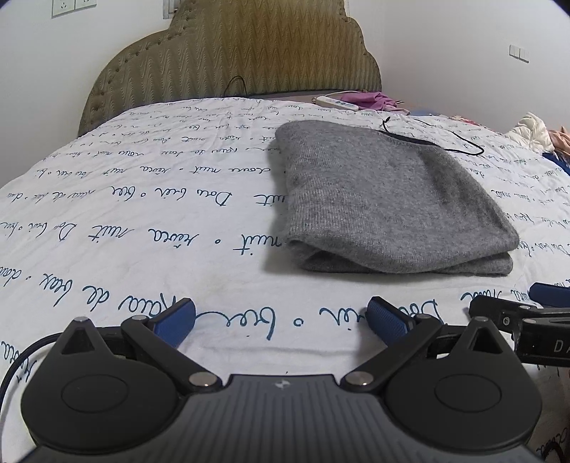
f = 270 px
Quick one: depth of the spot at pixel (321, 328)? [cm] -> 14.0 cm
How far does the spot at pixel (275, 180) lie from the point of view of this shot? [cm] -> 28.0 cm
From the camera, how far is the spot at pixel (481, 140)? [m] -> 0.540 m
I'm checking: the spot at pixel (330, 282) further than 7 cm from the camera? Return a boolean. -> true
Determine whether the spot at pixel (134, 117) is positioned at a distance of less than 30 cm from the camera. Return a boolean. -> false
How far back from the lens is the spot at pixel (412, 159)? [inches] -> 10.0 in
